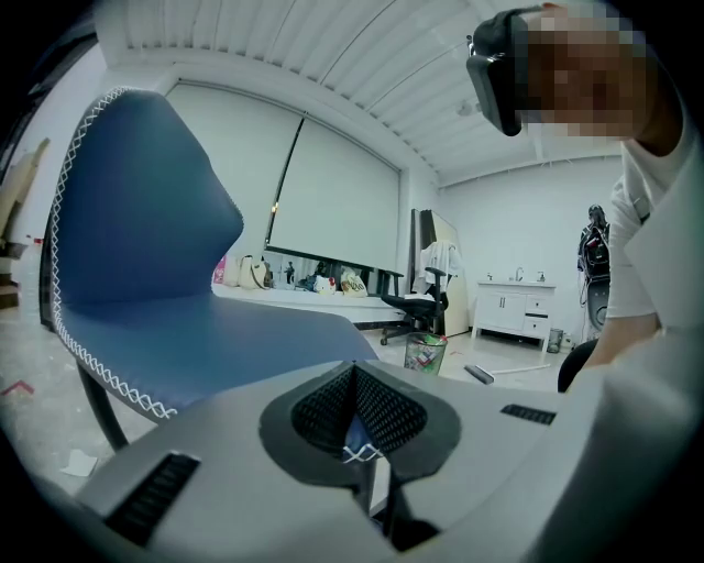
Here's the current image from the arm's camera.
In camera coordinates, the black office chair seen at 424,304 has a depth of 56 inches.
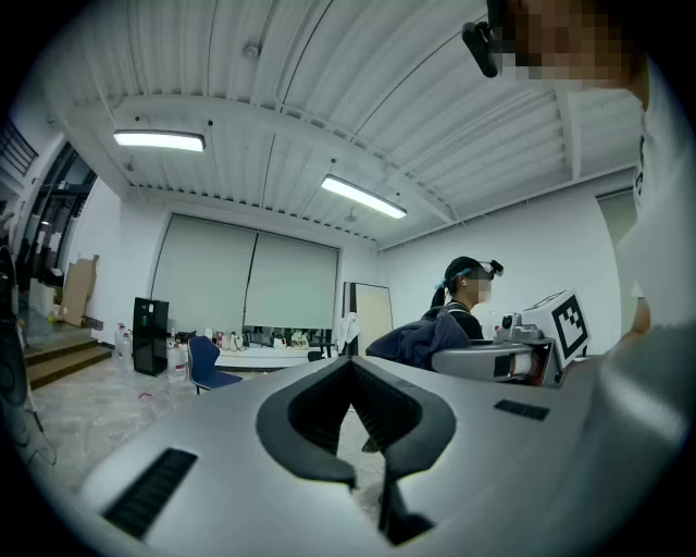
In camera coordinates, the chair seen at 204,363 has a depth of 51 inches.
